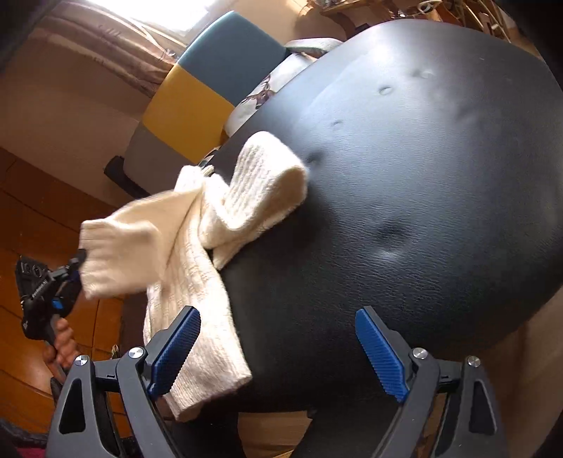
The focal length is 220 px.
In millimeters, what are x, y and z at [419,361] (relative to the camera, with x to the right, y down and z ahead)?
(56, 45, 62)

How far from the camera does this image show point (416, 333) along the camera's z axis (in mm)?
97

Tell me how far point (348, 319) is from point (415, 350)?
6.6cm

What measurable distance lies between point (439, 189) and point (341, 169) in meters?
0.095

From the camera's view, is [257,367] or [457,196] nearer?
[457,196]

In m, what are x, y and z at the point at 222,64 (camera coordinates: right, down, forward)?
(-0.237, -0.802, 0.689)

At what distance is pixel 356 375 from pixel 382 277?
0.065 metres

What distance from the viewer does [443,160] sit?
0.116 m

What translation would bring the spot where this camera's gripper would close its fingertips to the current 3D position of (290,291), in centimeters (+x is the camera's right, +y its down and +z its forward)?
(1.0, 0.2, 4.9)

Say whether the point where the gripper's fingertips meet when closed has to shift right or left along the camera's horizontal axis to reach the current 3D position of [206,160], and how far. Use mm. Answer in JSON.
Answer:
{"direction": "left", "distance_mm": 321}

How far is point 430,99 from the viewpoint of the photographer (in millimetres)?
134

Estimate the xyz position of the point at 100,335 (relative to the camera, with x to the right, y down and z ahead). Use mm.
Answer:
(-1100, 560, 929)

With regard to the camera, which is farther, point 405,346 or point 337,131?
point 337,131

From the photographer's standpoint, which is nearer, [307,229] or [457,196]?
[457,196]

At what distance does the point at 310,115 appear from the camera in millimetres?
266

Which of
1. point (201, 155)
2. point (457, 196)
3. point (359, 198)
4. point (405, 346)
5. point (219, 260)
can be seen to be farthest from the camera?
point (201, 155)

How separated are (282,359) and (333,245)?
100 millimetres

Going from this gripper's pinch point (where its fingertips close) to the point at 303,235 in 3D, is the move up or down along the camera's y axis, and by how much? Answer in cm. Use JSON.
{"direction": "up", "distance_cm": 4.5}

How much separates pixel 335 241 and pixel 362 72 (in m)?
0.268

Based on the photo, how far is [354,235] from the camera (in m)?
0.155

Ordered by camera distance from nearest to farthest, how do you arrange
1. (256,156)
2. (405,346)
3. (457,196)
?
(405,346)
(457,196)
(256,156)

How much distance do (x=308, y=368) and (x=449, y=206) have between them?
0.486 ft

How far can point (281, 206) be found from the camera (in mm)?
209

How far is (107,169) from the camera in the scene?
1.048m

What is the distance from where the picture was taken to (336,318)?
0.140 metres

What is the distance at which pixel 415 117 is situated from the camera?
0.467 ft

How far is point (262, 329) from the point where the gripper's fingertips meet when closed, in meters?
0.067
